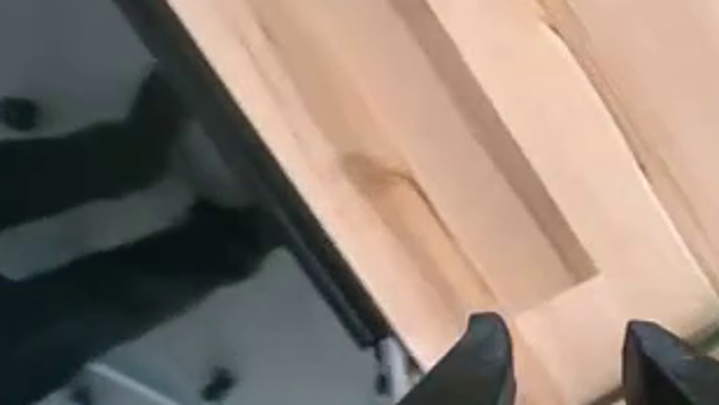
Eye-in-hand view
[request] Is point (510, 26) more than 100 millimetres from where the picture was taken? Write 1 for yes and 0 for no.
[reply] 1
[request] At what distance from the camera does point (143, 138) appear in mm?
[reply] 359
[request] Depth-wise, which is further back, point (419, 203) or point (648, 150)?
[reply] point (419, 203)
